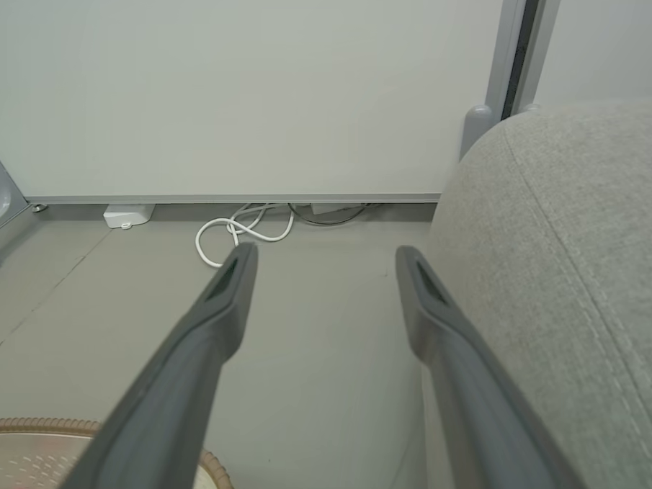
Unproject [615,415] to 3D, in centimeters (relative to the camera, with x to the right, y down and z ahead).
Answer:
(8.8, 5.2, 10.4)

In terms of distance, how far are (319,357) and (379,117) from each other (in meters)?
0.385

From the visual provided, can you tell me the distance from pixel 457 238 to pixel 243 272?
0.188 meters

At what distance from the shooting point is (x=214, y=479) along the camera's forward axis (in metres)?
0.256

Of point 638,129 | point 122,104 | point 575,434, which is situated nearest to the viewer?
point 575,434

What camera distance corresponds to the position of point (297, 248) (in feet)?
2.258

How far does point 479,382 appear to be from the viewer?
0.214ft

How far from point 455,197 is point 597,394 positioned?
18.1cm

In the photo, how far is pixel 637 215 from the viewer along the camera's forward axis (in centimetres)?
14.5

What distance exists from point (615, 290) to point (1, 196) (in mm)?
1025

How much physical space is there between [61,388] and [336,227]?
20.31 inches

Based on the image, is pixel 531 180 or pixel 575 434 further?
pixel 531 180

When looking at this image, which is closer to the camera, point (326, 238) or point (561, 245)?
point (561, 245)

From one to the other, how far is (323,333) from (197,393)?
1.568 feet

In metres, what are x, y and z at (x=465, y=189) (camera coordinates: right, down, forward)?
(0.103, -0.041, 0.259)

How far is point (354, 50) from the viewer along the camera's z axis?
0.506m

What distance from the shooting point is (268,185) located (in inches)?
26.74

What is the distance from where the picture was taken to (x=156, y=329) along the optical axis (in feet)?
1.846

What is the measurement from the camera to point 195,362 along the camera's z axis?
7.1cm

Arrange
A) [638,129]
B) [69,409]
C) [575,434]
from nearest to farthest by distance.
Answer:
1. [575,434]
2. [638,129]
3. [69,409]

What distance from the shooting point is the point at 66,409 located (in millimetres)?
470

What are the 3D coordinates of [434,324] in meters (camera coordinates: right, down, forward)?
(0.024, 0.018, 0.078)

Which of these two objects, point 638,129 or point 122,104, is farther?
point 122,104
